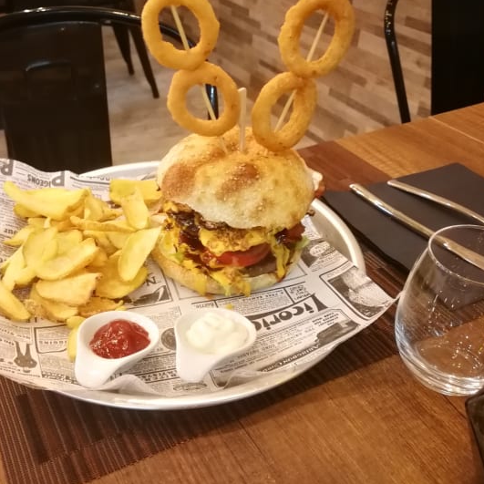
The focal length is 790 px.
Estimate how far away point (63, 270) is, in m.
0.61
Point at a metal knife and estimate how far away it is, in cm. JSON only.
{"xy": [441, 240], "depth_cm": 57.0}
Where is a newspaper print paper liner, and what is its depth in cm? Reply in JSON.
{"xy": [159, 368], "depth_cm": 57.2}
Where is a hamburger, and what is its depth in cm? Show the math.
Pixel: (232, 212)
Endpoints: (187, 285), (269, 150)
Span in pixels = sqrt((269 - 187)**2 + (285 - 150)**2) = 158 px
True span ~ 12.9 cm
Depth = focal length * true span / span in pixels = 790 * 12.9 / 158 = 64.5 cm
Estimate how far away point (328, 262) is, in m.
0.67
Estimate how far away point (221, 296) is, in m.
0.65
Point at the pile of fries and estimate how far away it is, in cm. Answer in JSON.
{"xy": [76, 252], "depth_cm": 62.3}
